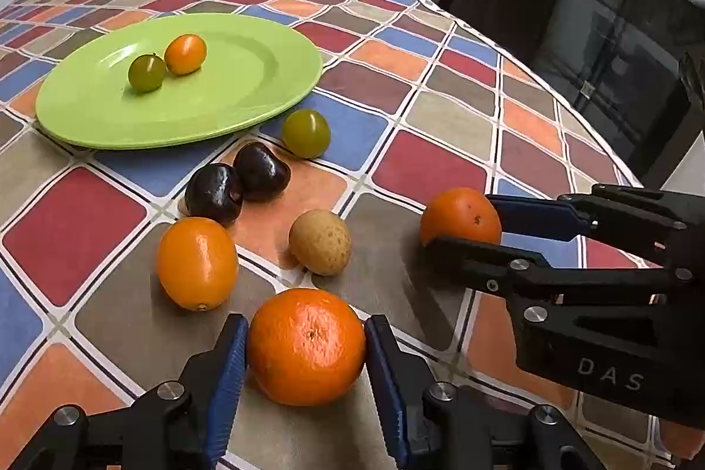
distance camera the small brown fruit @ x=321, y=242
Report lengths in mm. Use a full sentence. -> The distance from the camera to the small brown fruit @ x=321, y=242 is 144 mm.
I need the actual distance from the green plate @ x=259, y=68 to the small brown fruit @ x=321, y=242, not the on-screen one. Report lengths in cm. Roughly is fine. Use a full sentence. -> Going straight from the green plate @ x=259, y=68 to the small brown fruit @ x=321, y=242 covers 18 cm.
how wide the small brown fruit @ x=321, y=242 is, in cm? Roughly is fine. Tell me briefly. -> The small brown fruit @ x=321, y=242 is roughly 3 cm across.
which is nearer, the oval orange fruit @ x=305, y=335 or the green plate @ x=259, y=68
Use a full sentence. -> Depth-wise, of the oval orange fruit @ x=305, y=335 and the green plate @ x=259, y=68, the nearer is the oval orange fruit.
